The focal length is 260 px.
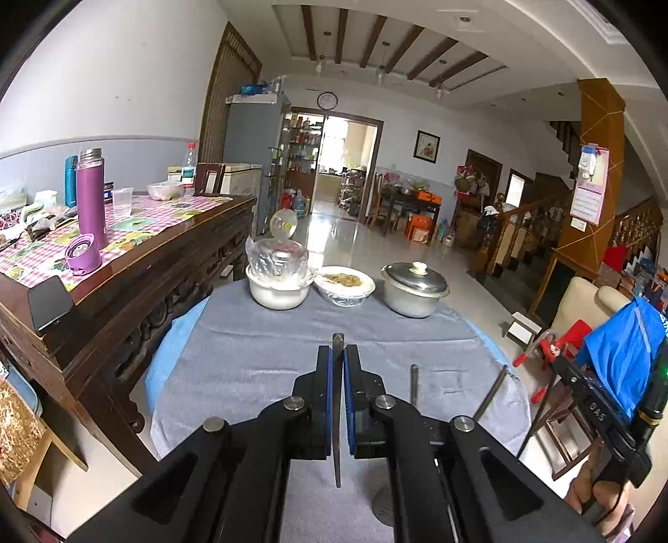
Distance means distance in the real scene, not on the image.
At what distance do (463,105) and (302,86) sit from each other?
2975mm

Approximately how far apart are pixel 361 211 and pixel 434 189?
5.130ft

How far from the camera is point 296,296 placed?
0.649m

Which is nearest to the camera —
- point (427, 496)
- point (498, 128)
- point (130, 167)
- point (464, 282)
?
point (427, 496)

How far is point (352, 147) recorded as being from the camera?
4498mm

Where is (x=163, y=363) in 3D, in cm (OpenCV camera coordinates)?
(-32.9, 14.9, 40.3)

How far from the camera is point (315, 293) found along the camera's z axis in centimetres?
77.6

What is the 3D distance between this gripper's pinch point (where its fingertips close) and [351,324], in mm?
533

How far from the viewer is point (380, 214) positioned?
465.2cm

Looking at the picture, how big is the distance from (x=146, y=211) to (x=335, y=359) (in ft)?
2.618

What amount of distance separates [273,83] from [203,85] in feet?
3.181

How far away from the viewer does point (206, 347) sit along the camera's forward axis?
47.6 cm

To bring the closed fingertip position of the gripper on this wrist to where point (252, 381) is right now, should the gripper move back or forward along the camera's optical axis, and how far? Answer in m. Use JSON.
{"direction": "forward", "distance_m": 0.301}

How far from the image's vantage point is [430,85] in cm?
300.2

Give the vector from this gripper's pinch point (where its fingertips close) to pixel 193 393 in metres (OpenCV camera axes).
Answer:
(-0.241, 0.150, 0.239)

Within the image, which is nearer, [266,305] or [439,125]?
[266,305]

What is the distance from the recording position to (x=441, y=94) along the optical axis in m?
2.454

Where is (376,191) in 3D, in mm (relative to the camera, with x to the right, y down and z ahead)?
(821, -1829, 4608)

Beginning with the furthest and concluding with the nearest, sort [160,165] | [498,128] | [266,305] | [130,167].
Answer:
1. [498,128]
2. [160,165]
3. [130,167]
4. [266,305]

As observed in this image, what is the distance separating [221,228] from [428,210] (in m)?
4.178

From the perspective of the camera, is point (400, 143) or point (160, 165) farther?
point (400, 143)

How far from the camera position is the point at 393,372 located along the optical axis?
0.520m

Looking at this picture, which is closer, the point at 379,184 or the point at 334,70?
the point at 334,70

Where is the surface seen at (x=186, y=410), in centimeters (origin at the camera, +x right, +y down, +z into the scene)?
(-24.0, 20.3, 33.4)

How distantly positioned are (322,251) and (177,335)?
8.534 ft

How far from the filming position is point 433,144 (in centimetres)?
418.7

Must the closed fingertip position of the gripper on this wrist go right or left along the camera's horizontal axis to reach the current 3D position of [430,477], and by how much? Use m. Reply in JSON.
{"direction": "right", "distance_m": 0.024}
